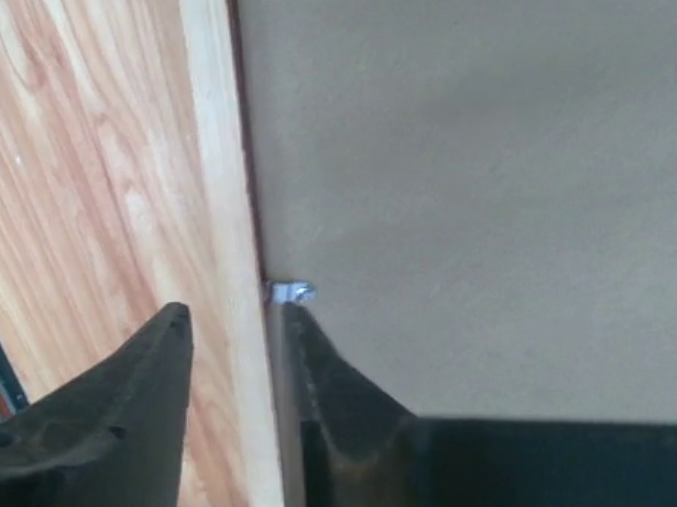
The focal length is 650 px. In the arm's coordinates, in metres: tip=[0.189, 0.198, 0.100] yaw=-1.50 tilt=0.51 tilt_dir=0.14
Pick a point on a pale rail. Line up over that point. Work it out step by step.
Pale rail: at (217, 110)
Going straight down, the gripper lands at: (250, 204)
Gap right in the image ~ -0.010 m
Gap up in the image ~ 0.034 m
Image right, in the arm's axes = (cos(yaw), sin(yaw)) = (cos(-1.50), sin(-1.50)) = (0.071, -0.997)
Image up, in the arm's axes = (-sin(yaw), cos(yaw)) = (0.997, 0.071)
Move = gap right * image right + gap up * image up = -0.010 * (0.071, -0.997) + 0.034 * (0.997, 0.071) = (0.033, 0.012) m
Goal = tip + move = (0.189, 0.198) + (0.033, 0.012) = (0.222, 0.210) m
Length of the move = sqrt(0.033**2 + 0.012**2) = 0.035 m
Lined up to begin with (within 0.02 m)? 0.035 >= 0.02, so no
